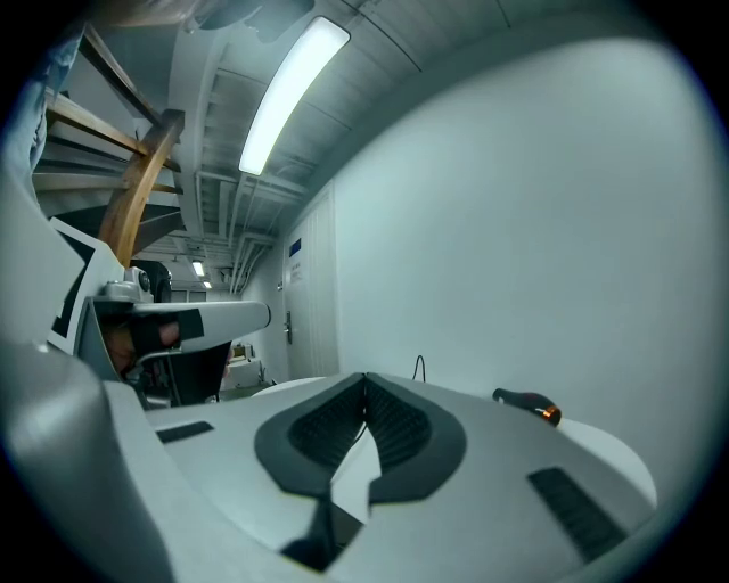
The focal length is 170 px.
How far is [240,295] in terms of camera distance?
2.529 m

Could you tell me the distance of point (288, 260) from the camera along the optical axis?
1.315 meters

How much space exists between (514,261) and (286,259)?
1.456 meters

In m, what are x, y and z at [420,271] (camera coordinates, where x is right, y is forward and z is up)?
(0.196, 0.598, 0.065)

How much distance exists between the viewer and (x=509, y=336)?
395 mm

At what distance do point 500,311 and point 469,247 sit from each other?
215mm

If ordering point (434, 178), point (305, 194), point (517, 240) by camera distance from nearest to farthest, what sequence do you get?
point (517, 240)
point (434, 178)
point (305, 194)

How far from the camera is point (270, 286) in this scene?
156.9 cm

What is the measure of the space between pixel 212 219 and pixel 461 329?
7.335 feet

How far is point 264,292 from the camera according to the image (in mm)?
1683

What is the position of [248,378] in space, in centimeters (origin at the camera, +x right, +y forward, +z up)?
(-134.7, 162.0, -102.1)

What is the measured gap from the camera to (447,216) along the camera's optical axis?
1.759ft

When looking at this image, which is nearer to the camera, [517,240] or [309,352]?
[517,240]

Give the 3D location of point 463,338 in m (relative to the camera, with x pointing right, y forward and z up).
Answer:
(0.303, 0.486, -0.153)

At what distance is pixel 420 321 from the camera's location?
0.586 meters

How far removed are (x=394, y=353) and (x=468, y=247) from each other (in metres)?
0.466

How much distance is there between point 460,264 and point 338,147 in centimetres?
116.1

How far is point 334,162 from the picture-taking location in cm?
101.3

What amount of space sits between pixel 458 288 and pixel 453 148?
21.11 inches

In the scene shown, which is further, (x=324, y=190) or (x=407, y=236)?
(x=324, y=190)

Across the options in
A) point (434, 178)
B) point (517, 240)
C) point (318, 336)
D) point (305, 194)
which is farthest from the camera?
point (305, 194)

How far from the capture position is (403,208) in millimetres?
654

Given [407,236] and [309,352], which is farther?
[309,352]
